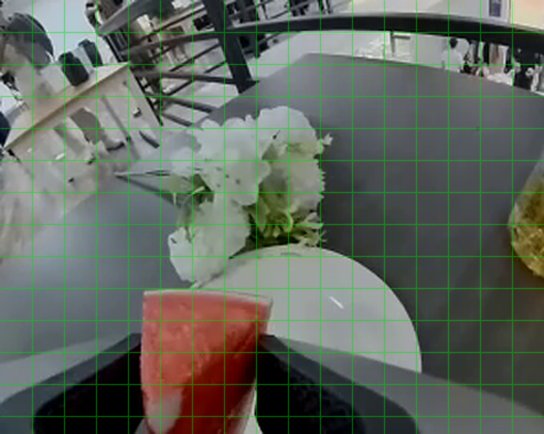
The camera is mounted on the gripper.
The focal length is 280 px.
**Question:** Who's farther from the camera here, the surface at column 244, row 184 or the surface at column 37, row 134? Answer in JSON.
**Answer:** {"answer": "surface at column 37, row 134"}

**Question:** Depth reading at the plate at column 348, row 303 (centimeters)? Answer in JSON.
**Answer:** {"answer_cm": 16.8}

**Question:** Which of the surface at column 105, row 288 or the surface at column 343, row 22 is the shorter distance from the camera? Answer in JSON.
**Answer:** {"answer": "surface at column 105, row 288"}

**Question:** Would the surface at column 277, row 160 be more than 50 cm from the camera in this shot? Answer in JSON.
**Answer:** {"answer": false}

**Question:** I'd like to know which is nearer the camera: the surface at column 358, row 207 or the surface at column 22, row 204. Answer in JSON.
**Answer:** {"answer": "surface at column 358, row 207"}

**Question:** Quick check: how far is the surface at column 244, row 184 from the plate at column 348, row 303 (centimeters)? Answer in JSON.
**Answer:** {"answer_cm": 10.0}

